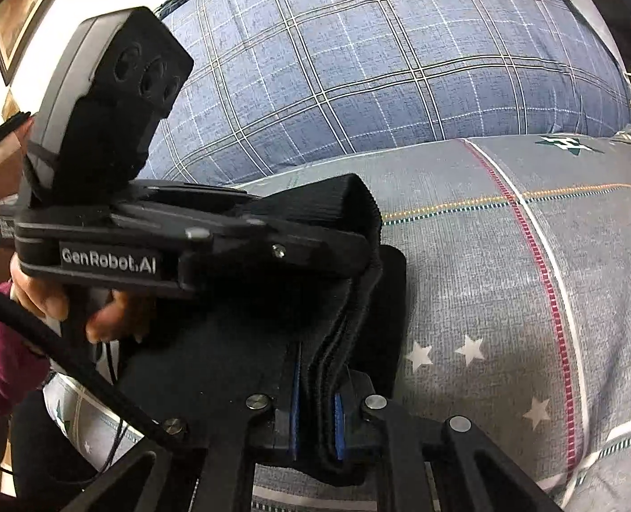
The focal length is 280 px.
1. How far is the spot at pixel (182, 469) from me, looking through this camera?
0.051 meters.
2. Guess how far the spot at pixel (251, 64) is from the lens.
0.378 meters.
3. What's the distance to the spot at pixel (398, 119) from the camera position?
0.377 meters.
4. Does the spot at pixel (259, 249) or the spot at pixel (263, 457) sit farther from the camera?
The spot at pixel (259, 249).
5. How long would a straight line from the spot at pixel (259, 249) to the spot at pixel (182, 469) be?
0.073 meters.
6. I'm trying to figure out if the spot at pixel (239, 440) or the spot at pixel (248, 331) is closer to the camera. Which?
The spot at pixel (239, 440).
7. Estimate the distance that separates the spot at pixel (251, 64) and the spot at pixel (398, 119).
0.260 meters.
